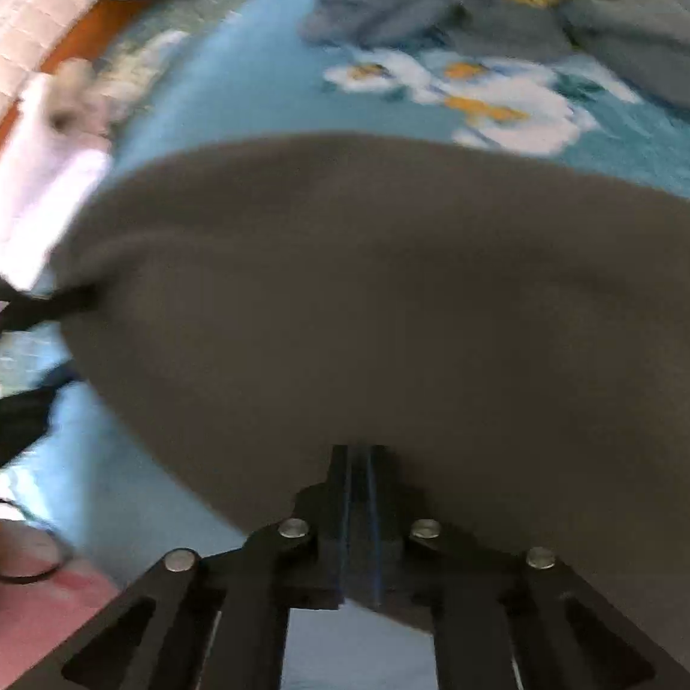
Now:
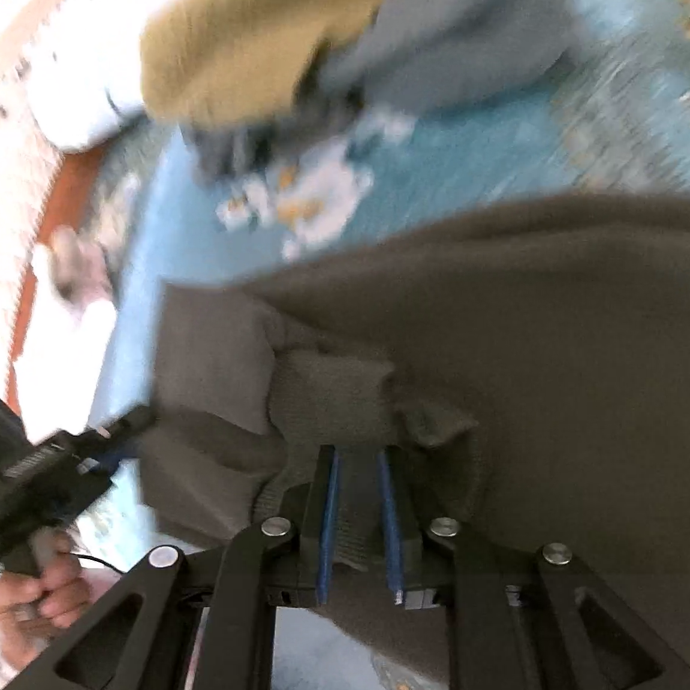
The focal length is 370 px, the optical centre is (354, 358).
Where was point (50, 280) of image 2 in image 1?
[43, 109]
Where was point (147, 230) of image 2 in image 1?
[191, 79]
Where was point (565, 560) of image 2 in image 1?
on the gripper
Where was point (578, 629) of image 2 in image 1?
on the gripper
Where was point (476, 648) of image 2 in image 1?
on the gripper
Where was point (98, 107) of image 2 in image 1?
out of view
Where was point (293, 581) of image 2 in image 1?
on the gripper
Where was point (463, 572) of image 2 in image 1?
on the gripper
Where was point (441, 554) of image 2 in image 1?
on the gripper
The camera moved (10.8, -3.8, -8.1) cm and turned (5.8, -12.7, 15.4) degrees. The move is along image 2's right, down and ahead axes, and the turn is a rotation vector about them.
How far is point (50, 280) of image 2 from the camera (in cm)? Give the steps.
Same point in image 1: (43, 109)
Lens distortion: too large to triangulate
Depth by eye ≈ 37.6 cm
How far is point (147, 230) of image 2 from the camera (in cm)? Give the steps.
Same point in image 1: (191, 79)
Lens distortion: too large to triangulate
Depth by eye ≈ 41.1 cm
